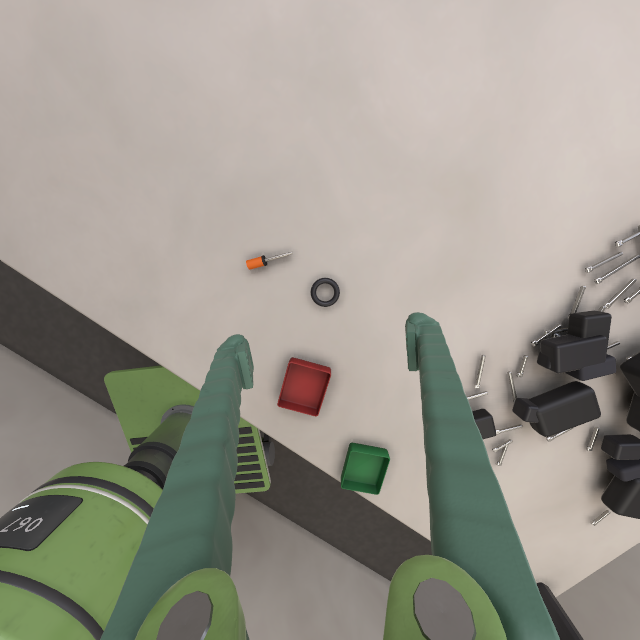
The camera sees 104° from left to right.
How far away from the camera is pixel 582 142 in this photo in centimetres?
50.5

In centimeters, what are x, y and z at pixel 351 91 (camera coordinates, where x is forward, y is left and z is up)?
(49.5, -6.3, 45.5)

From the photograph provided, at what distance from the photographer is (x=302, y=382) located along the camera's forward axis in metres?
0.652

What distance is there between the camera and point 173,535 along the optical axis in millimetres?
64

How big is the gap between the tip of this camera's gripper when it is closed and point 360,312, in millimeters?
385

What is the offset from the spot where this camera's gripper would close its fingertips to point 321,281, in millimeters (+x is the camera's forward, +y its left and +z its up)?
(343, 3, 111)

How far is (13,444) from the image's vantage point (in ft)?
3.765

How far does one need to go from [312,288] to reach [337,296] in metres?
0.061

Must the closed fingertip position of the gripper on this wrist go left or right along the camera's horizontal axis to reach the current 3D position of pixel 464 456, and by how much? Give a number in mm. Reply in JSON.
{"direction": "right", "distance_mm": 38}

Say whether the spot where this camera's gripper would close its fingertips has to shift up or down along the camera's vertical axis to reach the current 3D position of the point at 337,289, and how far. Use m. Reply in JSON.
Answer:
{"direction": "up", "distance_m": 0.093}

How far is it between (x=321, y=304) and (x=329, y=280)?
0.059 meters

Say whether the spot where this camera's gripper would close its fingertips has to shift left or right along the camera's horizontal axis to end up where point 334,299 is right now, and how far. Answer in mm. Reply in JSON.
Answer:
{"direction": "right", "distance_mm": 27}

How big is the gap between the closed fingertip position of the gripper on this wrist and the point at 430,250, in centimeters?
45.0

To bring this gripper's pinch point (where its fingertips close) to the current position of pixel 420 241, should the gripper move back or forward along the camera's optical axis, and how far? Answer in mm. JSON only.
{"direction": "forward", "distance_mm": 328}

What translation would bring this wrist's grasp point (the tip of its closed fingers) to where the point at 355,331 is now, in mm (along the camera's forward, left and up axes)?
(384, -81, -6)

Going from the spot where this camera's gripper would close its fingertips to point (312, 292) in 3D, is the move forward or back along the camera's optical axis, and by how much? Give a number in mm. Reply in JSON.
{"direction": "forward", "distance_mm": 350}

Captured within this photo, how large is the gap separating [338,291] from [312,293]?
0.061m

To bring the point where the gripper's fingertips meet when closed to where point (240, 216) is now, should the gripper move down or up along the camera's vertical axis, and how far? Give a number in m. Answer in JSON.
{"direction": "up", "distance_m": 0.255}

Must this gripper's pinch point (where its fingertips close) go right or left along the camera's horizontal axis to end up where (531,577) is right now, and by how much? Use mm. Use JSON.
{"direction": "right", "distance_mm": 34}

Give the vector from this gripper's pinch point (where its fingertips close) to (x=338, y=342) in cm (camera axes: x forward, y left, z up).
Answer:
(39.2, -4.0, -3.4)
